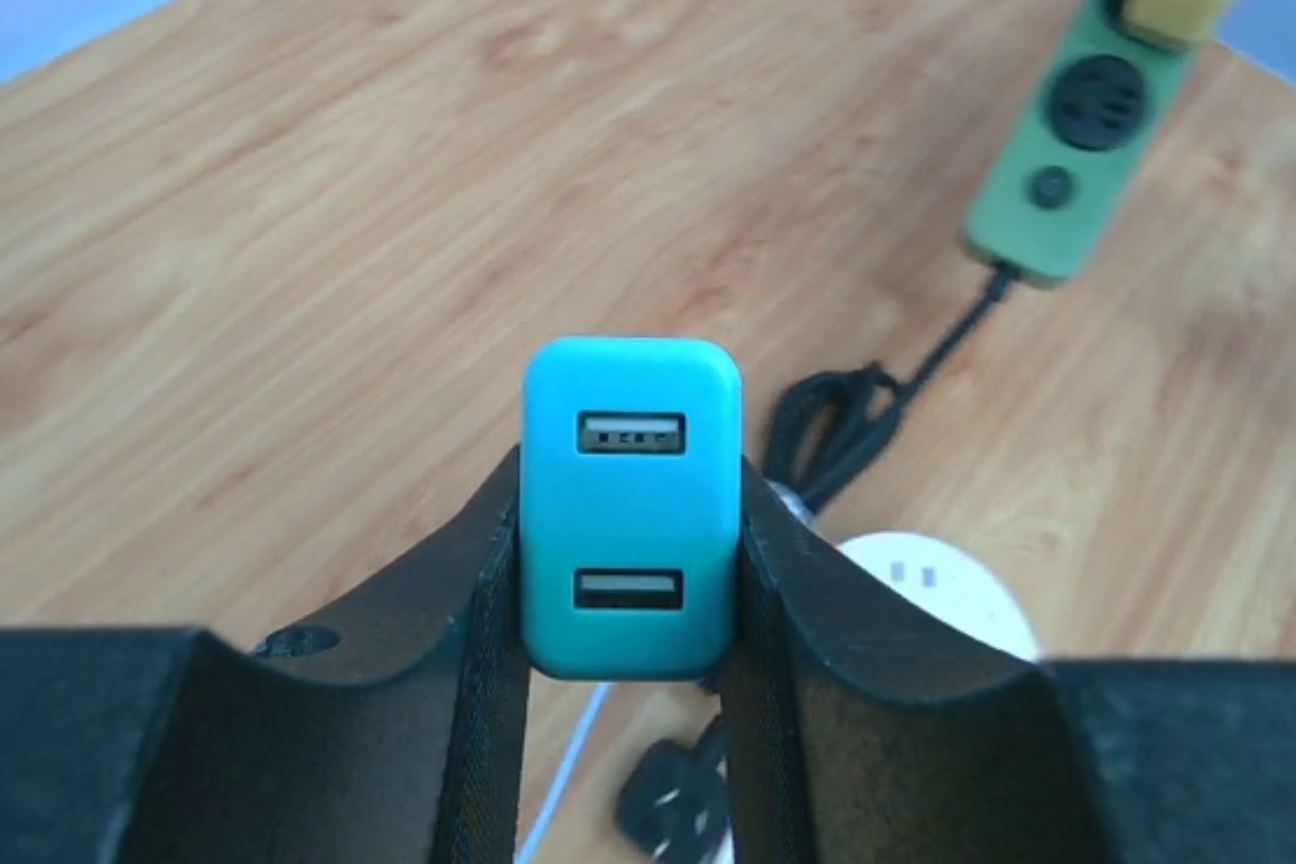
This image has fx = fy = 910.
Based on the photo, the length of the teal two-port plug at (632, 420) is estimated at 3.9 cm.
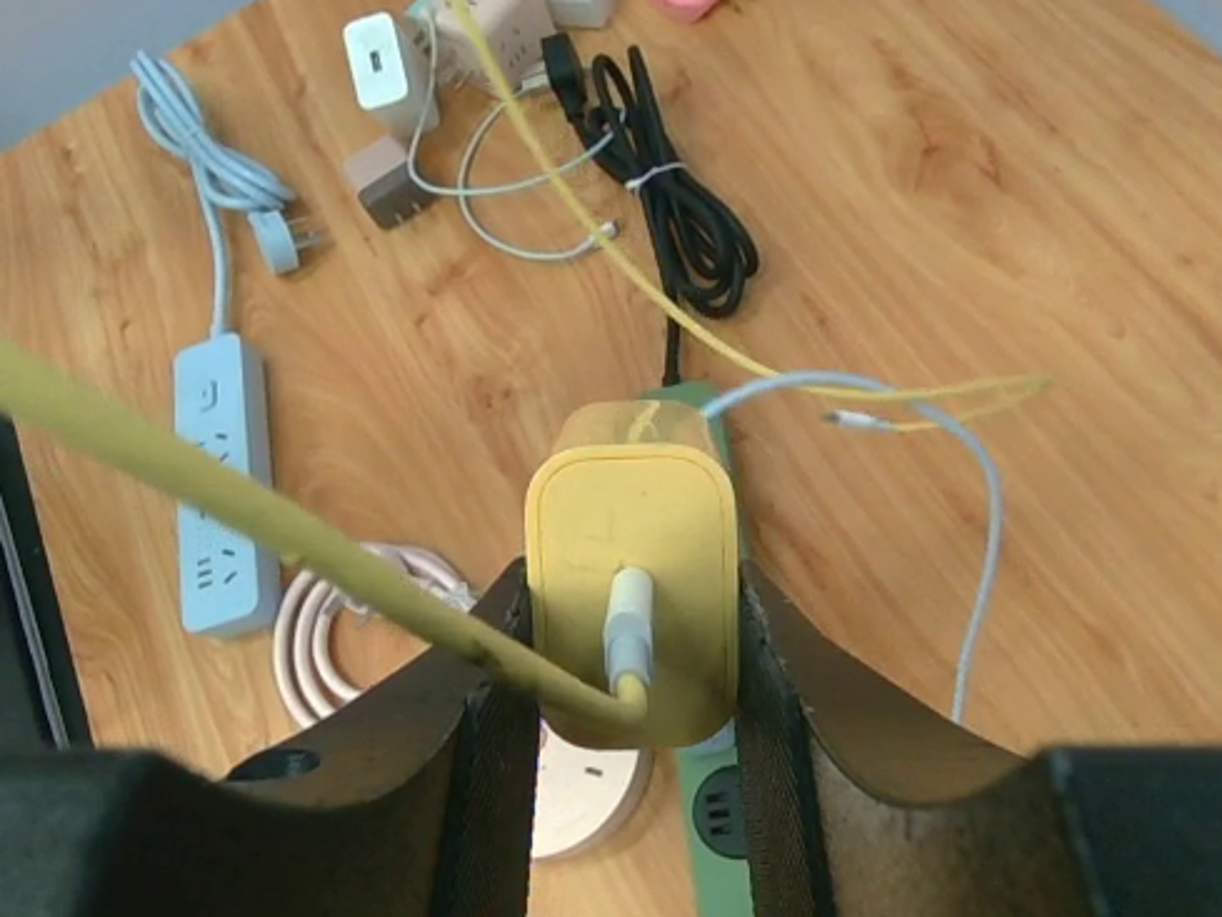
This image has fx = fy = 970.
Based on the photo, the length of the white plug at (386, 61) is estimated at 7.3 cm.
